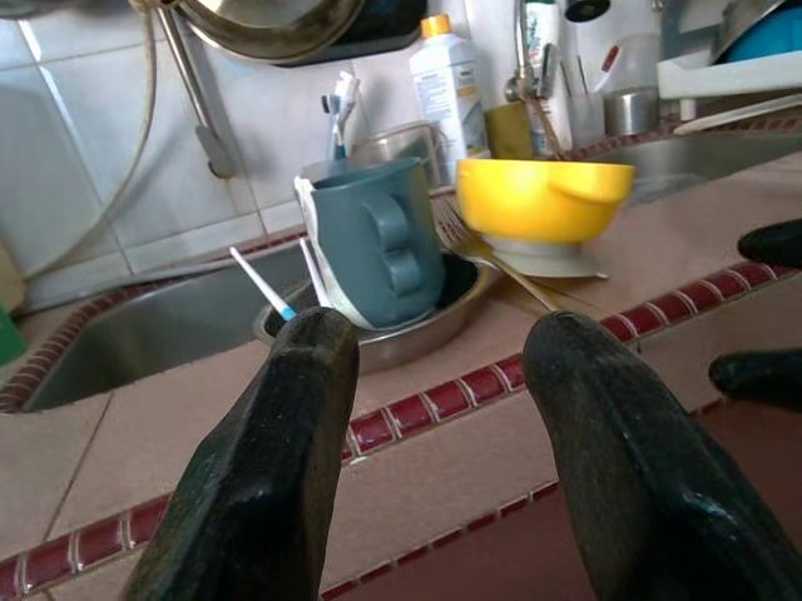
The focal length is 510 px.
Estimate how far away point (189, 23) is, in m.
0.62
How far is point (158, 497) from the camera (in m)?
0.22
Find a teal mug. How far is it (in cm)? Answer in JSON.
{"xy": [369, 219], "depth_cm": 27.9}
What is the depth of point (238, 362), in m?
0.33
